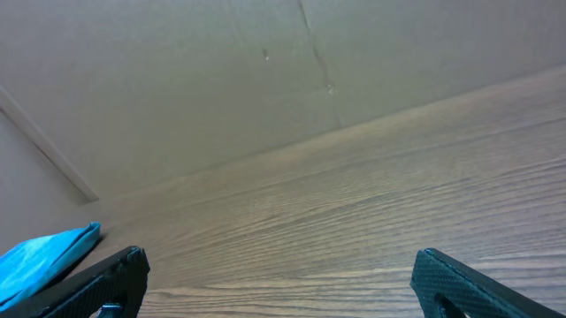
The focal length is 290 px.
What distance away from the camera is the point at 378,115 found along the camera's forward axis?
0.60m

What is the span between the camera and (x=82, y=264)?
0.58 metres

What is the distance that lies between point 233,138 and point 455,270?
0.66 m

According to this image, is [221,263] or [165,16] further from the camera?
[165,16]

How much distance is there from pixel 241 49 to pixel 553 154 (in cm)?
52.6

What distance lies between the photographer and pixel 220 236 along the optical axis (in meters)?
0.47

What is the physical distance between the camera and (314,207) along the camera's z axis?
1.411ft

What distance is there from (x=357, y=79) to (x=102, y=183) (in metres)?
0.82

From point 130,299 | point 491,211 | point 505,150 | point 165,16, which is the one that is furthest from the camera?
point 165,16

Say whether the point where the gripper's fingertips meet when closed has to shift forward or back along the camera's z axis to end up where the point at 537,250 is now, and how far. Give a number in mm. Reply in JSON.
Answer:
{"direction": "forward", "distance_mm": 150}

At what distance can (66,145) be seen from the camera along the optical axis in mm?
847

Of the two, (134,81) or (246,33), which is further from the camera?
(134,81)

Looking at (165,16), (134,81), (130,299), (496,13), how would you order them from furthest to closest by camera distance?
(134,81), (165,16), (496,13), (130,299)

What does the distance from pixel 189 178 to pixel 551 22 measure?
2.598 feet

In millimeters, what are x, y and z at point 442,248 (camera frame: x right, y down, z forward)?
(161, 90, 283)

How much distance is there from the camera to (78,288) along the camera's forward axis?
6.5cm

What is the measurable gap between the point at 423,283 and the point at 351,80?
0.54m

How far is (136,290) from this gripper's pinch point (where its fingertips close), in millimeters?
46

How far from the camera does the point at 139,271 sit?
91 mm

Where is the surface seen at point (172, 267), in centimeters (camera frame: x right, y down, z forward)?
(-17.0, 17.1, 44.7)

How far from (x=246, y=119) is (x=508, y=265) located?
0.54 metres

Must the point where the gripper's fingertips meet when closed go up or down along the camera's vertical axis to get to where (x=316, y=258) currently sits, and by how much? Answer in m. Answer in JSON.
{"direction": "down", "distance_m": 0.085}

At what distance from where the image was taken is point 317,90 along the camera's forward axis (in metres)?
0.60

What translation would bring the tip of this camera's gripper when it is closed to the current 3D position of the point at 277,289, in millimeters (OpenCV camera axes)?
(-3, 115, 232)

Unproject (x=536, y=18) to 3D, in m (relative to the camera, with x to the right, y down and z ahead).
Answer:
(0.420, -0.228, 0.467)

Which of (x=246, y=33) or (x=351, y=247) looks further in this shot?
(x=246, y=33)

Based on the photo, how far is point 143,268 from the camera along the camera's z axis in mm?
94
